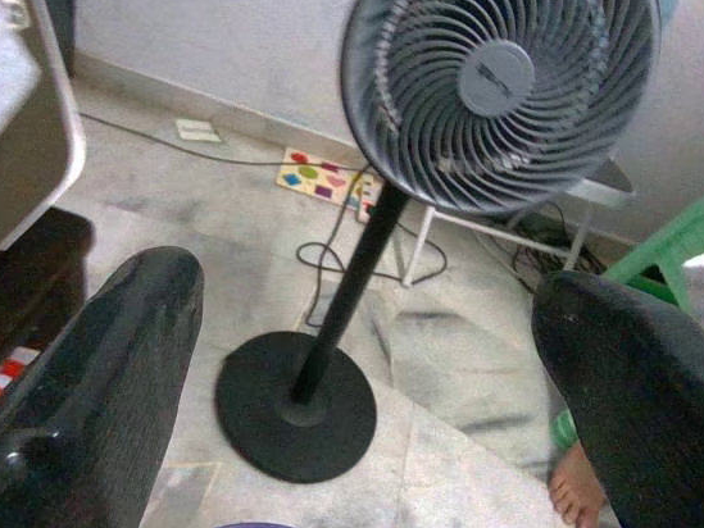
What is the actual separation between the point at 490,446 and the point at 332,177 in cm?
80.9

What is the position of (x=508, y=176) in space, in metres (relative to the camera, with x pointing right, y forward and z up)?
(0.154, 0.518, 0.087)

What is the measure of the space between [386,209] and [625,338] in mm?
591

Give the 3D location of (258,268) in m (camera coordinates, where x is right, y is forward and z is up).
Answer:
(-0.203, 1.126, -0.010)

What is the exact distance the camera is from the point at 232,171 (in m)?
1.325

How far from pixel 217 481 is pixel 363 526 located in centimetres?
24.4

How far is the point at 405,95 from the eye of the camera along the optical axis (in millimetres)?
489

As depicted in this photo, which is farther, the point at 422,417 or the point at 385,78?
the point at 422,417

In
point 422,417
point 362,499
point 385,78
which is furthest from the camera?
point 422,417

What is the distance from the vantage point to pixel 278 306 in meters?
1.077

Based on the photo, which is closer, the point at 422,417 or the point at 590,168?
the point at 590,168

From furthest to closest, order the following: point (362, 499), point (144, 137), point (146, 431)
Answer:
1. point (144, 137)
2. point (362, 499)
3. point (146, 431)

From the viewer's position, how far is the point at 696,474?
0.063 metres

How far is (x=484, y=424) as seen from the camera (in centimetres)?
106.6

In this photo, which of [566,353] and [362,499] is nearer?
[566,353]

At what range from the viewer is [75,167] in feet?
1.343

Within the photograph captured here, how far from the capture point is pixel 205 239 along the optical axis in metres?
1.129

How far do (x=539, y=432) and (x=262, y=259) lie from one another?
693 millimetres

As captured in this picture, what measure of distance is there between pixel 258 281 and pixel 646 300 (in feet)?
3.446

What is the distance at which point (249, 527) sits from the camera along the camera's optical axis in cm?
49.6

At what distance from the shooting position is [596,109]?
476 mm

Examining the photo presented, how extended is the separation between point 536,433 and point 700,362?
1139 millimetres

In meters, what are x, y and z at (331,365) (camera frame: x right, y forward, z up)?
(-0.040, 1.000, -0.194)
